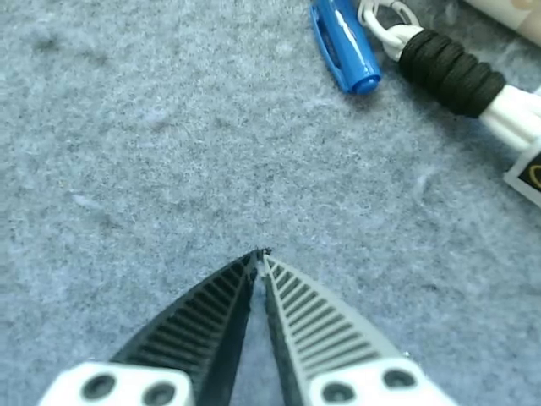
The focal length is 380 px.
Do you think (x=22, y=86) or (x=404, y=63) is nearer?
(x=404, y=63)

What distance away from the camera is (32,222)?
15.9cm

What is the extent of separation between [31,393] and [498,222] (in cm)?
18.5

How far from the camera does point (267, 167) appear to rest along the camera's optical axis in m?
0.144

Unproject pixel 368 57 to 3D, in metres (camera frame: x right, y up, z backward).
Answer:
(0.034, 0.050, -0.132)

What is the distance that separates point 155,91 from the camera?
15.5 centimetres

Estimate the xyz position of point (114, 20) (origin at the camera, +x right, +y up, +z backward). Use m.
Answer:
(-0.066, 0.077, -0.162)

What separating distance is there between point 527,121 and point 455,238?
42 millimetres

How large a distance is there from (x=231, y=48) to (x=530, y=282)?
135mm

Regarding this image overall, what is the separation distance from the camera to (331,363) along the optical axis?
0.082 m

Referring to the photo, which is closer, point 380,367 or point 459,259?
point 380,367

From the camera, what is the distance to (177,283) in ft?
0.477

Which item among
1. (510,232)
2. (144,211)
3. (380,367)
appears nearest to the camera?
(380,367)

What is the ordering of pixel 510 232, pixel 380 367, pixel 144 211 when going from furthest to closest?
pixel 144 211, pixel 510 232, pixel 380 367

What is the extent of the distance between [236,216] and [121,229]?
47 millimetres

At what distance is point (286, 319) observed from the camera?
0.326 ft

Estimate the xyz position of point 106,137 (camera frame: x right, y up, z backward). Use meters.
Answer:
(-0.067, 0.027, -0.157)

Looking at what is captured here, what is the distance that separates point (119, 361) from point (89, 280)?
80 mm

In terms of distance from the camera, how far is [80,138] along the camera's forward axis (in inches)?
6.27

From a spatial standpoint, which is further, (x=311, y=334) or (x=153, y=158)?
(x=153, y=158)

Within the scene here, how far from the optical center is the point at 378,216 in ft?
0.442

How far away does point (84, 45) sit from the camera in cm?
16.4

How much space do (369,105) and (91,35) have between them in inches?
4.74
